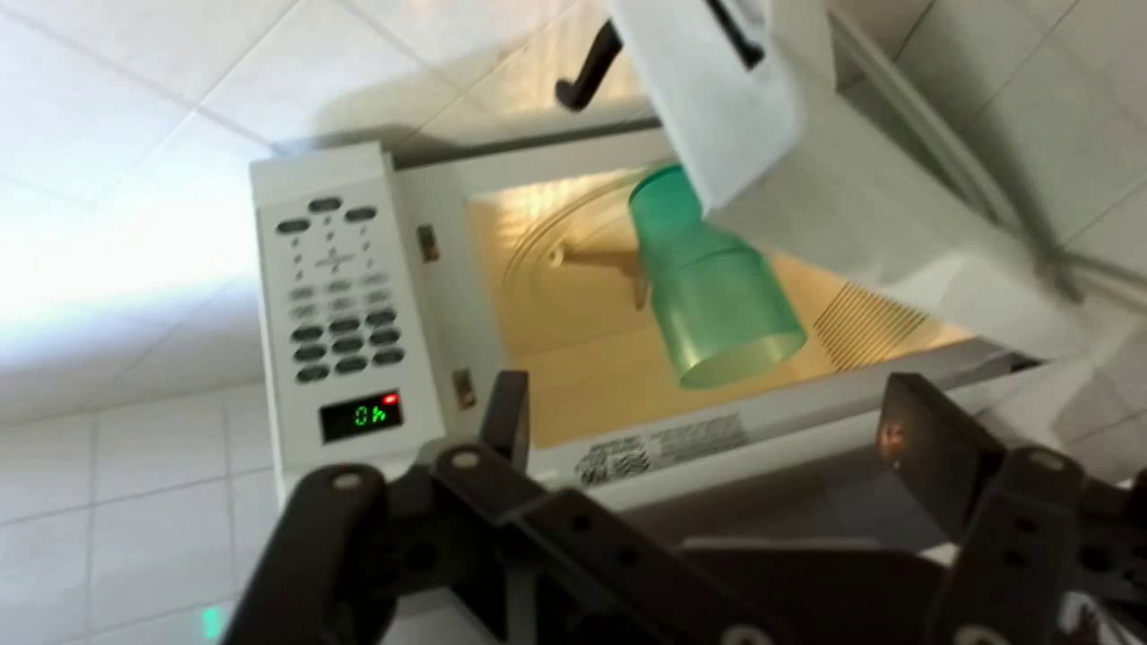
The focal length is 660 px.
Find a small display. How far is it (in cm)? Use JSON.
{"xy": [364, 415], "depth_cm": 31.8}
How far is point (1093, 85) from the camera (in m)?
0.386
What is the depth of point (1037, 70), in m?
0.415
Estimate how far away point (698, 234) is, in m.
0.438
